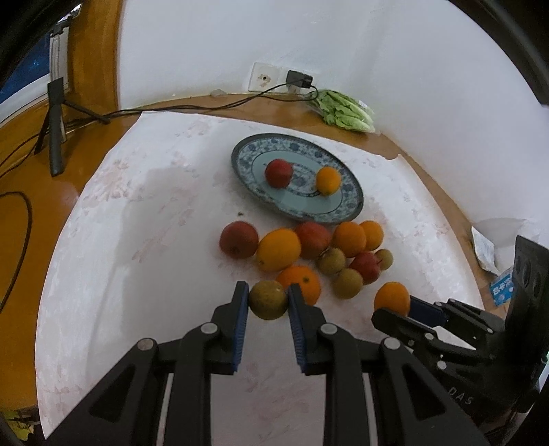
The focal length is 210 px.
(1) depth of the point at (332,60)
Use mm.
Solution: The depth is 509 mm.
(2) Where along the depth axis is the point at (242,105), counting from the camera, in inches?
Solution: 16 in.
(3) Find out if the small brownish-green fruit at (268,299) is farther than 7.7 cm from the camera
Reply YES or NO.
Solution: YES
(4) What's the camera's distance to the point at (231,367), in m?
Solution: That's 0.07 m.
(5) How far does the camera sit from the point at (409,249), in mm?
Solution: 248 mm.
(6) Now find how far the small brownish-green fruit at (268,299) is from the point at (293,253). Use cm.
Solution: The distance is about 6 cm.
